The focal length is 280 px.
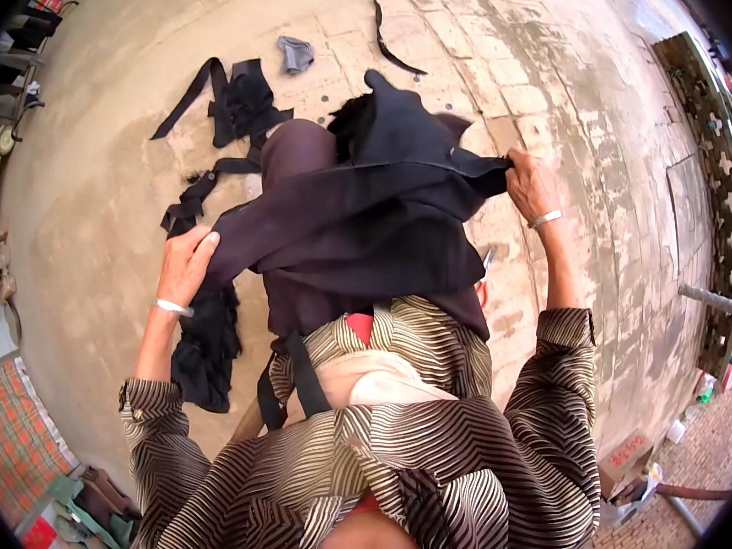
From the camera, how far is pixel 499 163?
34.8 centimetres

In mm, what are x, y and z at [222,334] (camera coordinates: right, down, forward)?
(-446, 188, 783)

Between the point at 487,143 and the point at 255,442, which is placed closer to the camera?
the point at 255,442

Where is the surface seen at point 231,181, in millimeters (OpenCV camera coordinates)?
(-404, -282, 750)

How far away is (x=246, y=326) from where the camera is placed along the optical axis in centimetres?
83.4

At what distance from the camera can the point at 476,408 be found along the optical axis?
0.25 meters

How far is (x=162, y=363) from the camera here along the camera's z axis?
27.1 cm

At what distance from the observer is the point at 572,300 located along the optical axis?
0.28 meters

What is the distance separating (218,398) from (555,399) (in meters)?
1.00

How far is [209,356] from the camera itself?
79.7 cm

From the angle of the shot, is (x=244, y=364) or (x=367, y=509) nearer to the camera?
(x=367, y=509)

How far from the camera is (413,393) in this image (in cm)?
30.9

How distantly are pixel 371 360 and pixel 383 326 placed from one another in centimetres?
4.4

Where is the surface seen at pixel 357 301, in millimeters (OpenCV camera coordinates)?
(-12, 38, 401)

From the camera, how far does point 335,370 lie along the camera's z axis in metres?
0.33

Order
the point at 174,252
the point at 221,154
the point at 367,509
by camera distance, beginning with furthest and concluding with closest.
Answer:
the point at 221,154 → the point at 174,252 → the point at 367,509

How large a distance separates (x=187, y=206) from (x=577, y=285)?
0.99 metres

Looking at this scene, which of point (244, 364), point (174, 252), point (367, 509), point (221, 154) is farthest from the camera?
point (244, 364)

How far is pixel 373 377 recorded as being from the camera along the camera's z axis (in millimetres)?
305

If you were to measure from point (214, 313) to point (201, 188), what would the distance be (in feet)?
1.29

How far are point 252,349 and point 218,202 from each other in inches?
19.01

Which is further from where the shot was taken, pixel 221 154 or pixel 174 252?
pixel 221 154

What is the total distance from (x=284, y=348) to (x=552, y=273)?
387 mm
